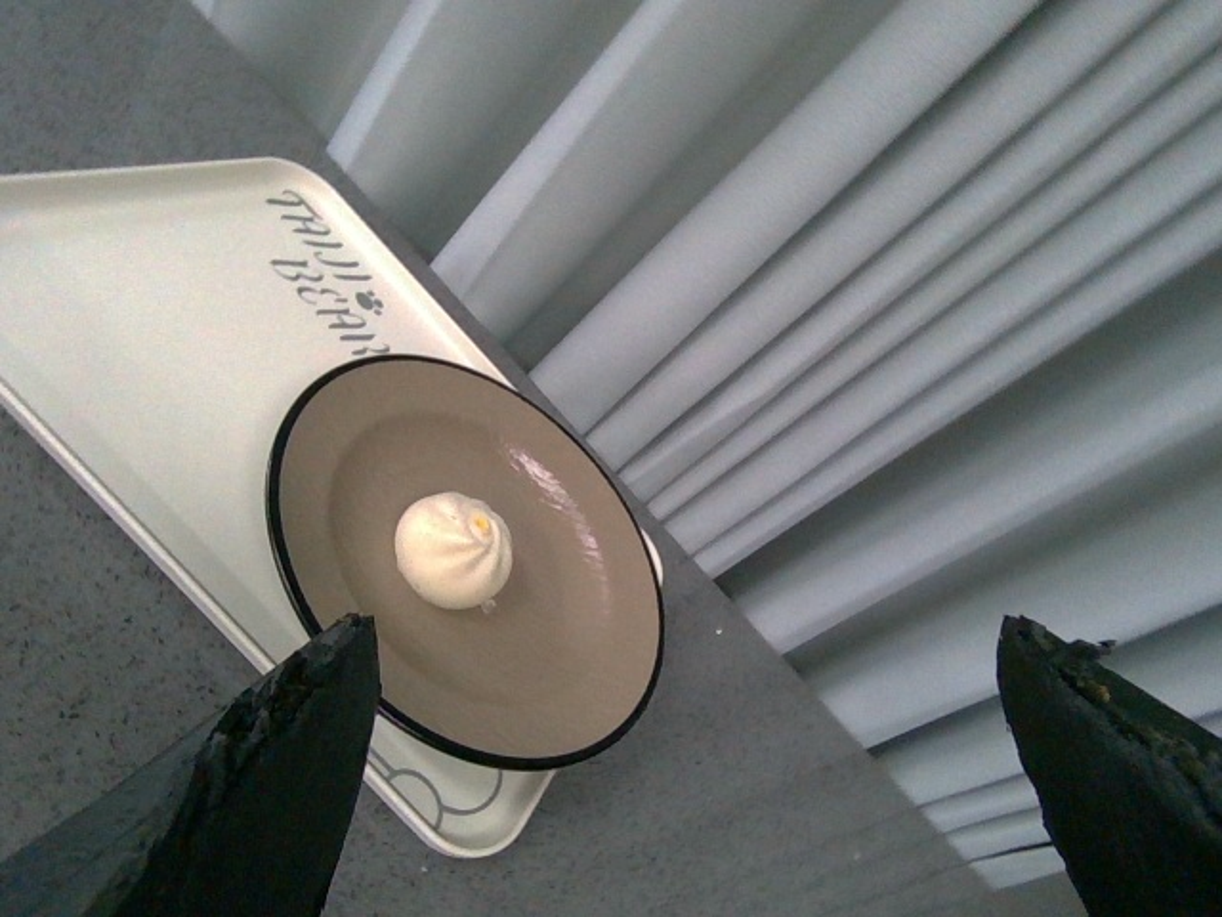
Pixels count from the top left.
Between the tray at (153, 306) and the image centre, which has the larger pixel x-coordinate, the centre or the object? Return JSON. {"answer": "the centre"}
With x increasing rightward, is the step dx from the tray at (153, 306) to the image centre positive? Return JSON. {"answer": "yes"}
